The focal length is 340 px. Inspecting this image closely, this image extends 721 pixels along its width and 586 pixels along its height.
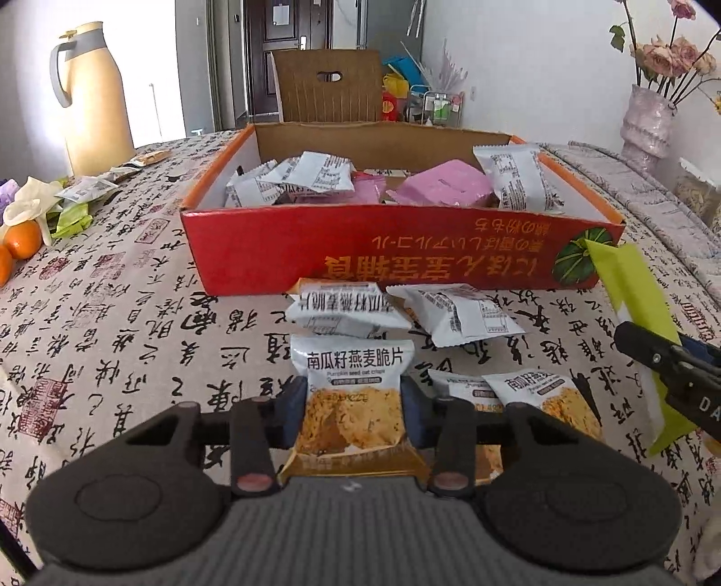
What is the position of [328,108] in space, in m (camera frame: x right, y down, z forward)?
(-0.087, -0.664, 1.021)

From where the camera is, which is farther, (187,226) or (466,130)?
(466,130)

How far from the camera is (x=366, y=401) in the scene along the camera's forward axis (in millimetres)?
143

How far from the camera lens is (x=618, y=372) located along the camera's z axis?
0.179 meters

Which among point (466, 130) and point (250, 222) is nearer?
point (250, 222)

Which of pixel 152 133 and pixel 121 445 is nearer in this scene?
pixel 121 445

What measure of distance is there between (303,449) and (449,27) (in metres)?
2.575

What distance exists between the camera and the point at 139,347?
0.187 m

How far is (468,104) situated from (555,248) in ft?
6.217

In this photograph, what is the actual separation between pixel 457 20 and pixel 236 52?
286.4 cm

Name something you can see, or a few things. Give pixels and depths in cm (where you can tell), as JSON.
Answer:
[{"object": "red cardboard box", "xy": [406, 253], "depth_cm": 20.6}, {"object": "yellow thermos", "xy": [93, 104]}]

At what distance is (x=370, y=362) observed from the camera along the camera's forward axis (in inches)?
6.08

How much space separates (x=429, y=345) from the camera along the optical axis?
0.649 feet

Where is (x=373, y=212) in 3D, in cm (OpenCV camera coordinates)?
(1.1, -5.0, 18.3)

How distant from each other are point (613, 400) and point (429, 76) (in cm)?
274.4

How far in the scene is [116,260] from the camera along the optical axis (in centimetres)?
25.5

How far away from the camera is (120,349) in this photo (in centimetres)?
18.4

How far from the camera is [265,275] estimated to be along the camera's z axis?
213 millimetres
